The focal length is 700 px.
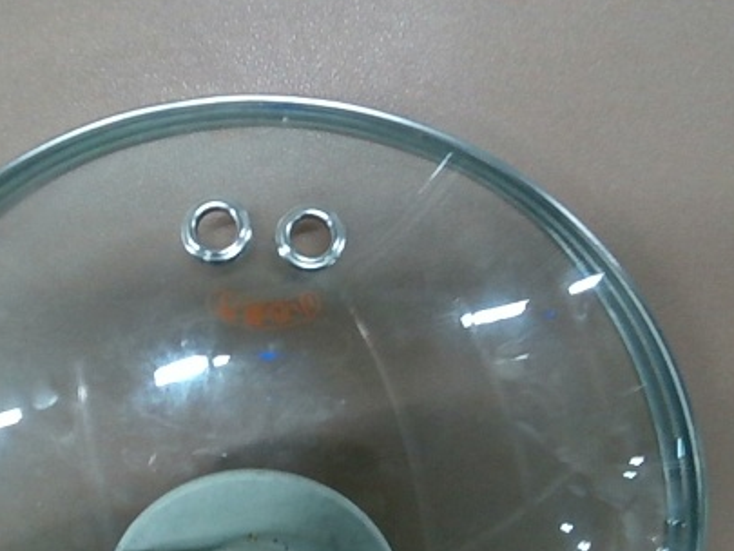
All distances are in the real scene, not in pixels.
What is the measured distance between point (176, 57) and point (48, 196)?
47 millimetres

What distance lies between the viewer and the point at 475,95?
18.2 centimetres

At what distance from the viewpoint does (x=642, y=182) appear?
0.617 ft

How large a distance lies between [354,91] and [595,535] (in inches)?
5.33

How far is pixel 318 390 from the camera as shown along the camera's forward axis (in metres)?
0.18

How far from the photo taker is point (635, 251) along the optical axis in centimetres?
19.0

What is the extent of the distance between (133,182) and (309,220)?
0.148ft

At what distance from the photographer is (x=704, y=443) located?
198 millimetres

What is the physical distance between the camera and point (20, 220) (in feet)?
0.56

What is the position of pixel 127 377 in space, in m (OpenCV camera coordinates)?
(-0.063, 0.027, 0.179)

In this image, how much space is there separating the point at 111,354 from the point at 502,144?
4.48 inches

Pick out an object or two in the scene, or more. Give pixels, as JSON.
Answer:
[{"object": "glass lid", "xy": [252, 415]}]

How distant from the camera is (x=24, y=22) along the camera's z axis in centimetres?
17.0

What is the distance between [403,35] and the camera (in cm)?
17.9

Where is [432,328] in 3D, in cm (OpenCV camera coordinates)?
(1.6, 1.4, 18.4)
